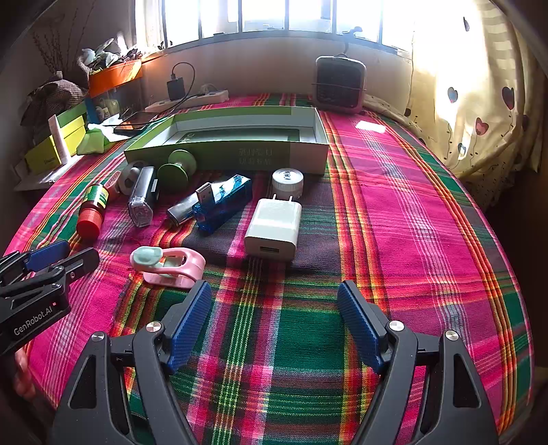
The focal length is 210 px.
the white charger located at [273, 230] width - 3.1 centimetres
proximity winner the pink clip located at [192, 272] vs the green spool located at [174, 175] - the pink clip
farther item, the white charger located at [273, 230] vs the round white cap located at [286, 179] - the round white cap
